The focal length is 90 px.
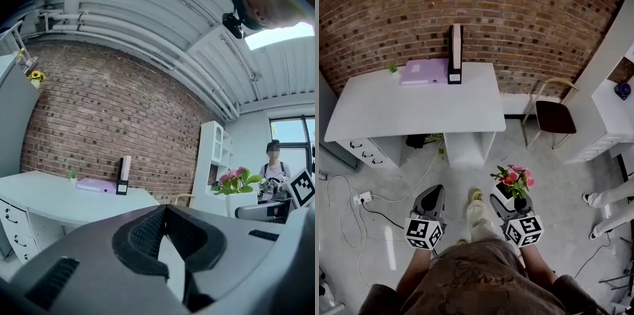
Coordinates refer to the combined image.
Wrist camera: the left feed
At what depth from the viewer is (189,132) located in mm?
1453

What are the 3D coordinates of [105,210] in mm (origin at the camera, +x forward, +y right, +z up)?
(444, -293, -295)

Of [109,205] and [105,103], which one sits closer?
[109,205]

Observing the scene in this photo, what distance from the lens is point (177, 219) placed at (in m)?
0.081

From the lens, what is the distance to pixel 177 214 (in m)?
0.083

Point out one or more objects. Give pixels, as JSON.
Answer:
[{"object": "table", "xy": [48, 198]}, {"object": "flowers", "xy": [236, 180]}]

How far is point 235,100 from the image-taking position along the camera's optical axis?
5.475 ft

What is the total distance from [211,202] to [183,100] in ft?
5.521

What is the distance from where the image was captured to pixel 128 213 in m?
0.086

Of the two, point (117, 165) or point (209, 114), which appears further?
point (209, 114)

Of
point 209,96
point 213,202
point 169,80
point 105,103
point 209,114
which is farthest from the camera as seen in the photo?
point 209,114

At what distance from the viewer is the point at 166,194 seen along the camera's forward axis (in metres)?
1.249

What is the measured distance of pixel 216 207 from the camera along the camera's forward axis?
1010 millimetres

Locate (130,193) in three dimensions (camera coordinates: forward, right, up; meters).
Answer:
(0.828, -0.259, -0.331)

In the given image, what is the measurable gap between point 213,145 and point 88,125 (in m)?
1.630

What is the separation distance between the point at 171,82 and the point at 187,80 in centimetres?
30.1

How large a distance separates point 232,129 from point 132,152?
2482 mm

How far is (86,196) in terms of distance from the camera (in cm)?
53.3
